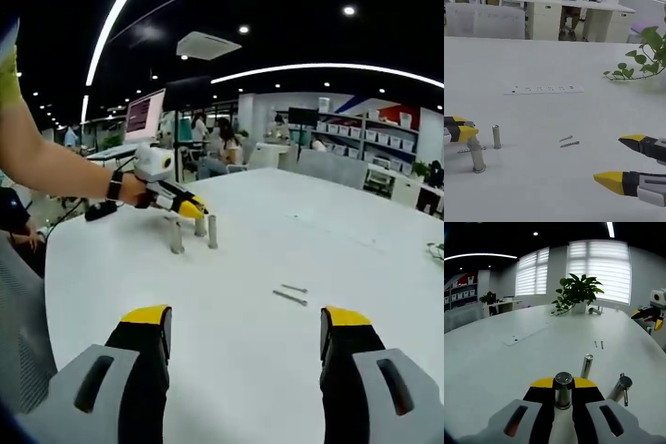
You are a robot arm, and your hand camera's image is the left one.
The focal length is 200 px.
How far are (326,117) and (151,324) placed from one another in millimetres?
5796

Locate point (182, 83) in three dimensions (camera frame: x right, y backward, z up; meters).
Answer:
(-0.429, -1.598, 1.394)

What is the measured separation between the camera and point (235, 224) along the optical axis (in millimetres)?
459

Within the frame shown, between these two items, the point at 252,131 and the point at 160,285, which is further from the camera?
the point at 252,131

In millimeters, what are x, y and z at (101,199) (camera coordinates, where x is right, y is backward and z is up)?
(-262, -364, 49)

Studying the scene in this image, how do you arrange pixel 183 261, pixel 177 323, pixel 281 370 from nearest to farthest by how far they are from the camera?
1. pixel 281 370
2. pixel 177 323
3. pixel 183 261

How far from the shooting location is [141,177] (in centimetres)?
37.3

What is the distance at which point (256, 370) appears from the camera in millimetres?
155

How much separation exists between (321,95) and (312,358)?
6187 millimetres

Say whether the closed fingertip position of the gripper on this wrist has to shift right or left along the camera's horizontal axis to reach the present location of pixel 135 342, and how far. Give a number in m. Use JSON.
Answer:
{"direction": "left", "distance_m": 0.069}

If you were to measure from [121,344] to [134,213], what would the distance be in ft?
1.588

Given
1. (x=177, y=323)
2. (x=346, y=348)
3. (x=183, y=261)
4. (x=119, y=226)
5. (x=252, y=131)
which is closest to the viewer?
(x=346, y=348)

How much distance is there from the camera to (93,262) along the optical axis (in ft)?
1.028

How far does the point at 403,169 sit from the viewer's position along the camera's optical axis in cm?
297.9

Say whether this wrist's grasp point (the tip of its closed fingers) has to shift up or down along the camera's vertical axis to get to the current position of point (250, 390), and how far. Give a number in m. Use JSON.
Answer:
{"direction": "down", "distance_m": 0.098}

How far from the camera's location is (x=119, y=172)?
37.8 centimetres

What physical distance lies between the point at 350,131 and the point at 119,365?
5579 mm

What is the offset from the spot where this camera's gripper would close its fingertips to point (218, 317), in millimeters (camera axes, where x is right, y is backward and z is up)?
(-20, -99, -55)

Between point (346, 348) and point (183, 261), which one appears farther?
point (183, 261)

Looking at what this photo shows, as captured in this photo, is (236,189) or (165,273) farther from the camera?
(236,189)

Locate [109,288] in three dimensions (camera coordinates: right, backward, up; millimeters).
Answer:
(-178, -259, -102)

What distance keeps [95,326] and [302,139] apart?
176.21 inches

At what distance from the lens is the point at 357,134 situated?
146.22 inches

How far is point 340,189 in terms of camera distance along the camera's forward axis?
2.622 feet

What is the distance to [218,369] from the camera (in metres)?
0.158

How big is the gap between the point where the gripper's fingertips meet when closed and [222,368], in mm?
94

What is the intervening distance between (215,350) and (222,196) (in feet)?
1.702
